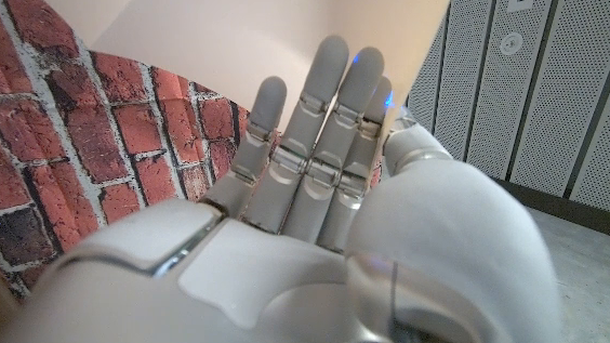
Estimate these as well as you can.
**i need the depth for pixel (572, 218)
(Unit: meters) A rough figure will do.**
That's 0.87 m.

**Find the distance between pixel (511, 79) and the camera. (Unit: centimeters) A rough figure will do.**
That's 96 cm.

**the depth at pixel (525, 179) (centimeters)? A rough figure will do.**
98 cm from the camera.

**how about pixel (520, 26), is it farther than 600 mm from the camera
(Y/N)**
Y

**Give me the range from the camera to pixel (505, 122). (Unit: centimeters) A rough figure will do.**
101 cm.

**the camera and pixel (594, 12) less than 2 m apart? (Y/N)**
Y

